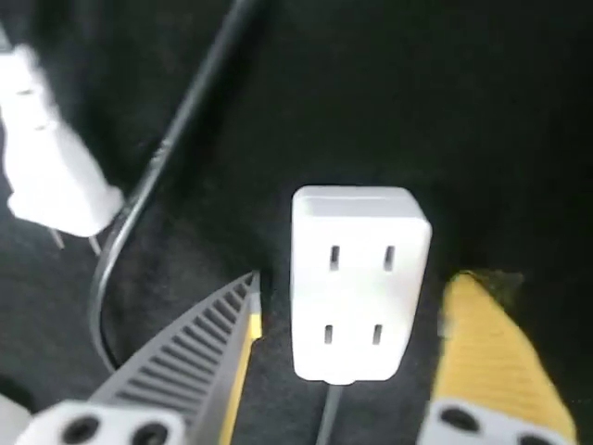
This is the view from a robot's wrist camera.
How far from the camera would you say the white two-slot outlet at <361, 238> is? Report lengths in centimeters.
9.4 centimeters
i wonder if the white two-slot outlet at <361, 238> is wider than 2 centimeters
yes
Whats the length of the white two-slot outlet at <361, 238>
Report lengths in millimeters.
50 millimeters
